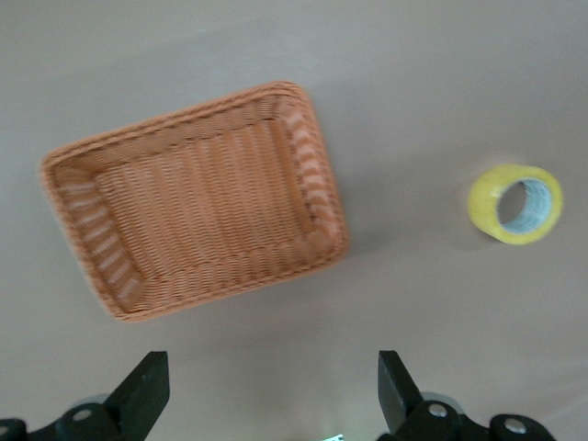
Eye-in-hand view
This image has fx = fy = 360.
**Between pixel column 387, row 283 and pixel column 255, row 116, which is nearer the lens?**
Pixel column 255, row 116.

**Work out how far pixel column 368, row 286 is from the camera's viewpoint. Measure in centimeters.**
About 54.7 cm.

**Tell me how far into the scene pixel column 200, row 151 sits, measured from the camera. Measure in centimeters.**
About 48.2 cm.

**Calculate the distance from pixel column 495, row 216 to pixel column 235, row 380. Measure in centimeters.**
About 46.6 cm.

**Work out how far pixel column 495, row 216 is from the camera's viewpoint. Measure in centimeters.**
About 48.4 cm.

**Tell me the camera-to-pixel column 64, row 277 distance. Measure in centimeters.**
About 52.3 cm.

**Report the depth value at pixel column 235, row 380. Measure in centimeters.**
About 57.7 cm.

